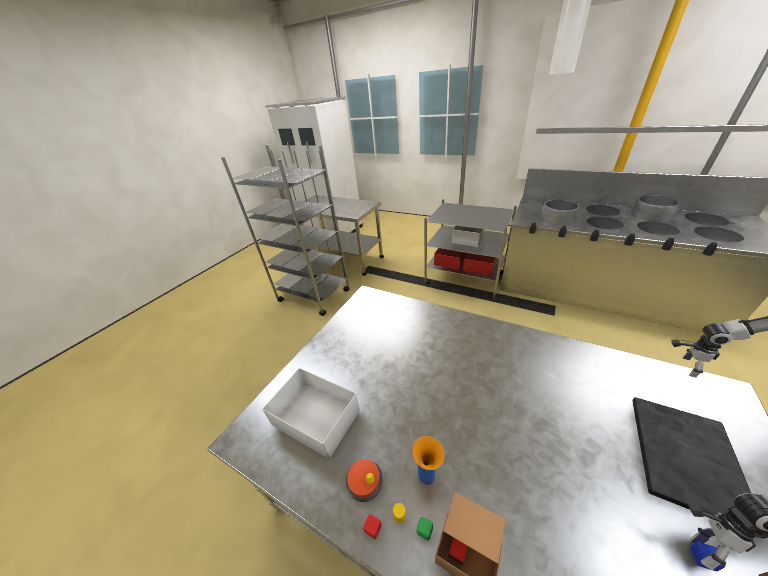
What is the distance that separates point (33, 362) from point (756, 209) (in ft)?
24.03

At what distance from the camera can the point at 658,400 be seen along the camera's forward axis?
4.399 ft

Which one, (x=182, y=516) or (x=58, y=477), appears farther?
(x=58, y=477)

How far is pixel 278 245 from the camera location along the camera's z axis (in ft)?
10.11

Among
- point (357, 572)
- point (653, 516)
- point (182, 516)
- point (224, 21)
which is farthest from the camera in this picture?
point (224, 21)

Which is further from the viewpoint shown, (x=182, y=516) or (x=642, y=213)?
(x=642, y=213)

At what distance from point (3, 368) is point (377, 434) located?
162.76 inches

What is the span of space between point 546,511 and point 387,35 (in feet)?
17.98

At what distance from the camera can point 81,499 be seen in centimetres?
200.3

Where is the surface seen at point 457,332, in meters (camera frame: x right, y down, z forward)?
(0.460, 0.279, 1.798)

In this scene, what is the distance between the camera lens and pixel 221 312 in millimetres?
3586

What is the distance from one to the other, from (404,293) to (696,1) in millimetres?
3974

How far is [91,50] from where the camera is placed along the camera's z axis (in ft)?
9.71

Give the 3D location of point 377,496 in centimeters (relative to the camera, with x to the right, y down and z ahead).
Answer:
(-2.6, 82.1, 113.0)

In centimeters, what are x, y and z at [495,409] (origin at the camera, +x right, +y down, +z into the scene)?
(53.4, 58.2, 137.4)

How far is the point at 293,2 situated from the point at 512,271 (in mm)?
5317

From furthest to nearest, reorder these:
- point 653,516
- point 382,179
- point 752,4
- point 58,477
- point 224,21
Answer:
point 382,179 → point 224,21 → point 752,4 → point 58,477 → point 653,516

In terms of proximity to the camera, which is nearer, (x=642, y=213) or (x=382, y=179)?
(x=642, y=213)

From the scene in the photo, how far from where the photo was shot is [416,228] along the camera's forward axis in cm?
504.6

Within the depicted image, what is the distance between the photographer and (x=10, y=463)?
2256 millimetres

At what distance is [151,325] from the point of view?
3498mm

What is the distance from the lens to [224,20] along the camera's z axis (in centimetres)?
398.1

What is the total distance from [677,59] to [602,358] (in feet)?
11.79
